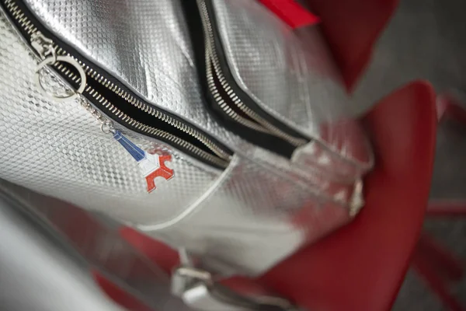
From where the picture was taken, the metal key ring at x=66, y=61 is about 12.5 in away.
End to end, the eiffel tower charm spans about 1.5 in.
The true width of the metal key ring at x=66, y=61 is 0.9 in.
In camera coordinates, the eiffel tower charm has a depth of 14.2 in.
